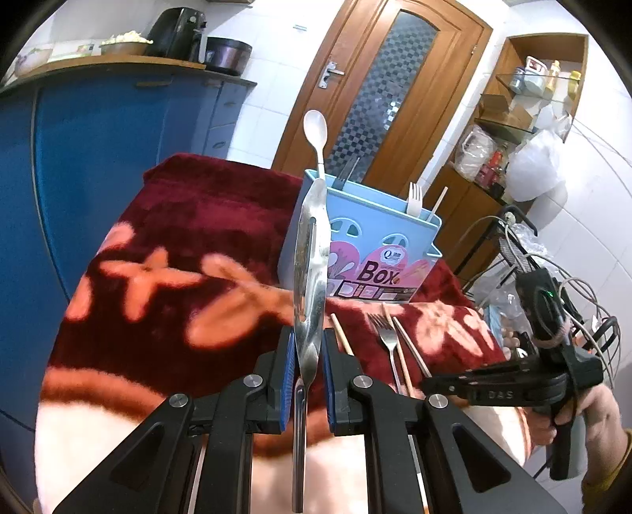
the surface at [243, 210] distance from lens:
32.4 cm
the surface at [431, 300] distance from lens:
38.2 cm
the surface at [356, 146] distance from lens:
129.7 cm
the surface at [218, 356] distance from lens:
16.4 cm
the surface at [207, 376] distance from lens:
15.0 cm
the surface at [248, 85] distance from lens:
102.7 cm
